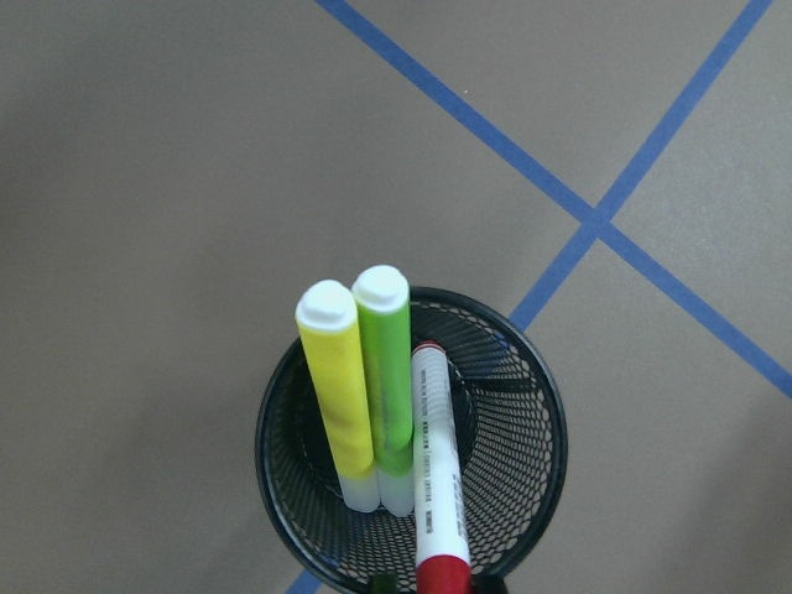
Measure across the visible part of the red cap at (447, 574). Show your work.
Actual span ~ 1.4 cm
Edges: (416, 574), (470, 574)
Span in the image = 470 - 416 = 54 px
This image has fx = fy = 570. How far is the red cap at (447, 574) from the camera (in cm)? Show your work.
Depth = focal length * actual span / span in the image = 570 * 1.4 / 54 = 14.8 cm
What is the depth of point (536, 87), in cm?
28.6
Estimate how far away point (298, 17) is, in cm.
27.8
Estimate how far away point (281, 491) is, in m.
0.16
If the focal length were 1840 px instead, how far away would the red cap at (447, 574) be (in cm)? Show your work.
Depth = focal length * actual span / span in the image = 1840 * 1.4 / 54 = 47.7 cm
